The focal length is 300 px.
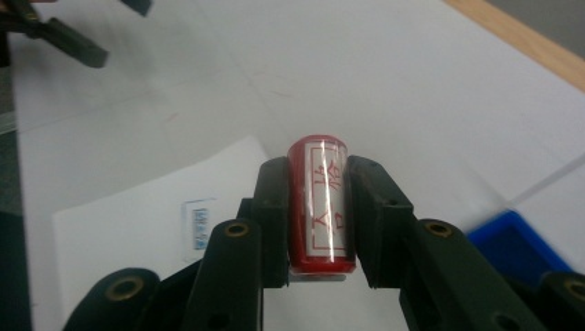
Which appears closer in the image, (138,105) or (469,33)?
(138,105)

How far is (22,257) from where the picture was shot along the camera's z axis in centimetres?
20.9

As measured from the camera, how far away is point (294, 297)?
0.187 meters

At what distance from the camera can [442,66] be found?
32.3 centimetres

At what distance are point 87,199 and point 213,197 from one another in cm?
9.1

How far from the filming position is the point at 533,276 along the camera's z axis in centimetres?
18.7

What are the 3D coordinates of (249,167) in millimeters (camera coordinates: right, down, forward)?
(-33, 2, 233)

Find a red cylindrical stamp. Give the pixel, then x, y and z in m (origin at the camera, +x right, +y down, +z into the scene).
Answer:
[319, 200], at (0.008, 0.010, 0.086)

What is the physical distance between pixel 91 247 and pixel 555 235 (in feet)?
1.071

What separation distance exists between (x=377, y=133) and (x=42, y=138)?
282mm

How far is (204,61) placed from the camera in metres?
0.309

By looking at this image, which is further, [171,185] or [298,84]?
[298,84]

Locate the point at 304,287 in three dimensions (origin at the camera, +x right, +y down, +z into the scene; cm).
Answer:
(0.8, 7.8, 19.0)

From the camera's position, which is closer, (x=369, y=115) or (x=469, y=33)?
(x=369, y=115)

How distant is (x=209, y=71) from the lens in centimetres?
30.1

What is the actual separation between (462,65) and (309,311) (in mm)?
301

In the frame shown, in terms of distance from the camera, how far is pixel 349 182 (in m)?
0.093

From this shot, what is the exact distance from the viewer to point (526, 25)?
0.407 meters
